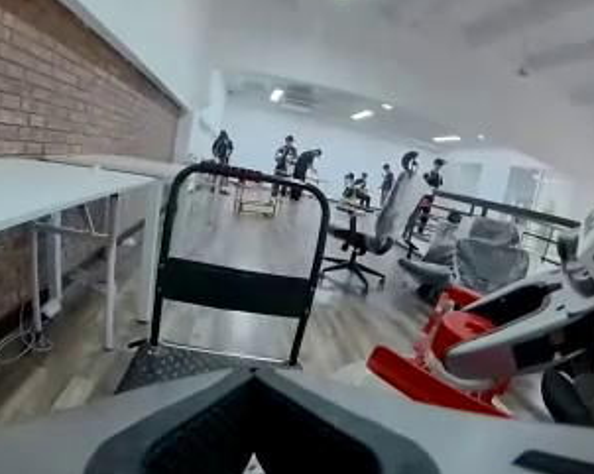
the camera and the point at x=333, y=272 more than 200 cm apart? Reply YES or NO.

YES

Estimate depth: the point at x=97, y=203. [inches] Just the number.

64.9

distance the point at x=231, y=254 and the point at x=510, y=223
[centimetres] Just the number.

217.5

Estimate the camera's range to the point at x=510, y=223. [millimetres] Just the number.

1844

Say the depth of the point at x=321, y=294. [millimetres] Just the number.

2223

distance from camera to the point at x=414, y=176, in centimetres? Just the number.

229.2

